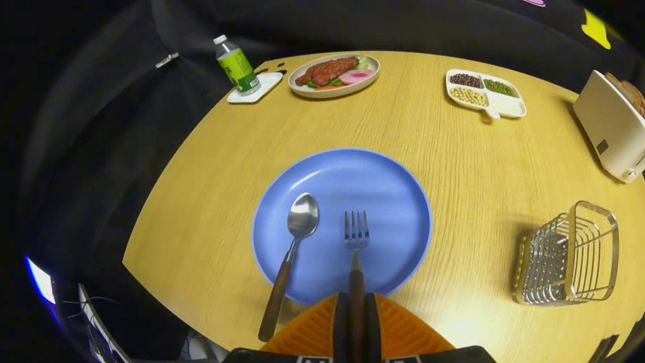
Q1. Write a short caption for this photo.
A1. Robot gripper above a table set for a meal

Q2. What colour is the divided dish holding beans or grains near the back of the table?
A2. White

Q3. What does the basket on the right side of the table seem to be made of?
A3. Metal

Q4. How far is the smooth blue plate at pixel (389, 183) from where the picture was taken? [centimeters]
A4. 28.3

